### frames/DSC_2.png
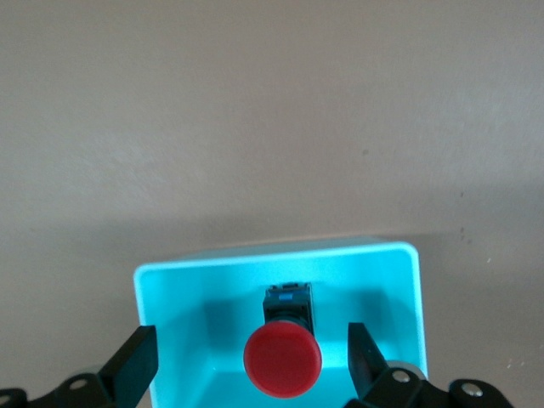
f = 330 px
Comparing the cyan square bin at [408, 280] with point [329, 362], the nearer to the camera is the cyan square bin at [408, 280].
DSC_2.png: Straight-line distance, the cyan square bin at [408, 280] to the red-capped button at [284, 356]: 7.2 cm.
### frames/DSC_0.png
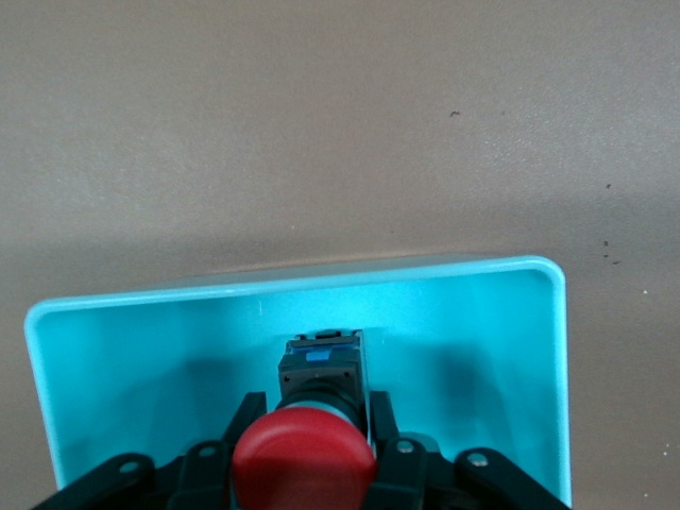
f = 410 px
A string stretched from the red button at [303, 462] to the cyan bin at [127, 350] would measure 8.2 cm.
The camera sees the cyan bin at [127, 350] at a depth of 14.7 cm.
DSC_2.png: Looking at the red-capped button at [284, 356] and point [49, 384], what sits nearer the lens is the red-capped button at [284, 356].
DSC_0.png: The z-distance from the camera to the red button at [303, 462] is 10.3 cm.
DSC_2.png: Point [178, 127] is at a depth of 23.6 cm.
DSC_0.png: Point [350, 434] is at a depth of 10.4 cm.
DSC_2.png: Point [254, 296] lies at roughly 23.9 cm from the camera.
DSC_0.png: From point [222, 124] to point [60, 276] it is 10.0 cm.
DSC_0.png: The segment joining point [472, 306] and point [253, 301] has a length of 9.3 cm.
